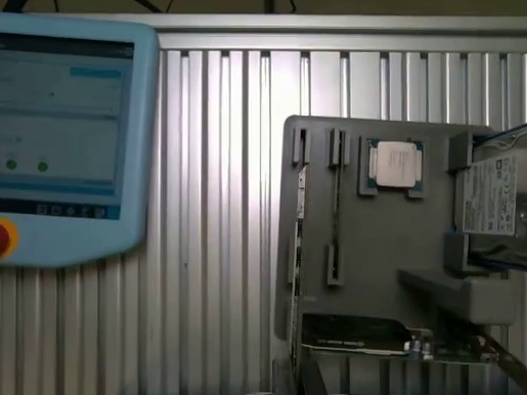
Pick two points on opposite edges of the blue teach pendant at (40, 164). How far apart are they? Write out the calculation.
Physical size ≈ 22.6 cm
Opposite edges: (35, 265), (48, 18)
Size in pixels = √((48 - 35)² + (265 - 18)²) = 247 px
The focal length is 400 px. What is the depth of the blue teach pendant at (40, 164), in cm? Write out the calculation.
Distance from the camera = focal length × physical size / size in pixels = 400 × 22.6 / 247 = 36.6 cm
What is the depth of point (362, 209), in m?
0.390
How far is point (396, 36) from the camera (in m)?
0.406
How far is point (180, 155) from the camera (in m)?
0.399
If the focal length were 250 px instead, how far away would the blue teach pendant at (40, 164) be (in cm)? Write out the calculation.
Distance from the camera = focal length × physical size / size in pixels = 250 × 22.6 / 247 = 22.9 cm
